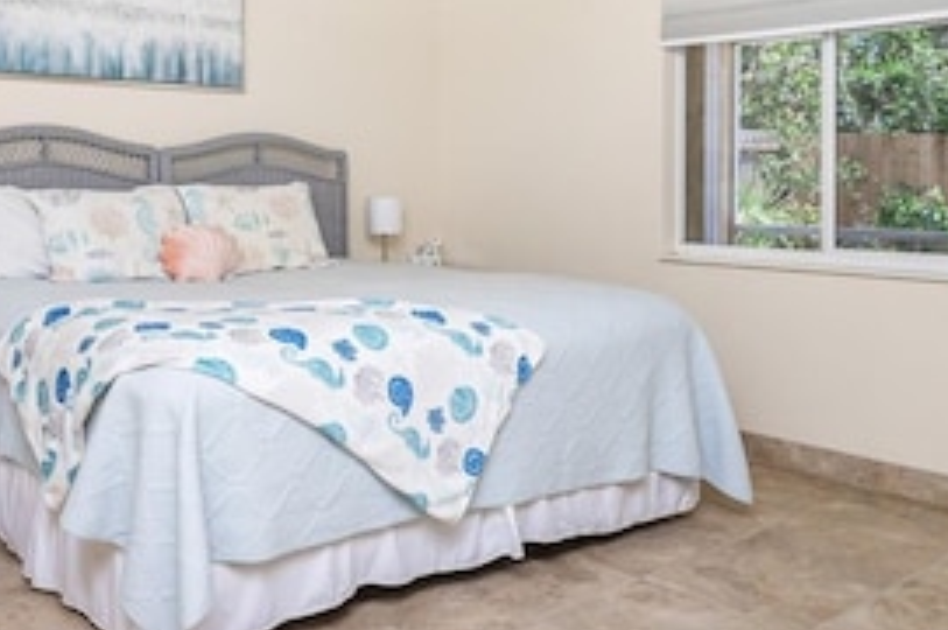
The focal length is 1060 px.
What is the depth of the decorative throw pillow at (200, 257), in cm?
400.0
